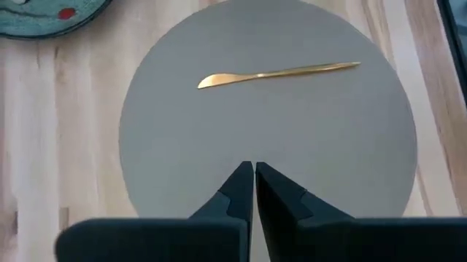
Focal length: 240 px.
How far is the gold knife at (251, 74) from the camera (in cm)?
32.3
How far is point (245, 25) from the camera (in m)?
0.316
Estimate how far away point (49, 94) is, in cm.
28.6
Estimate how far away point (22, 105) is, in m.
0.282
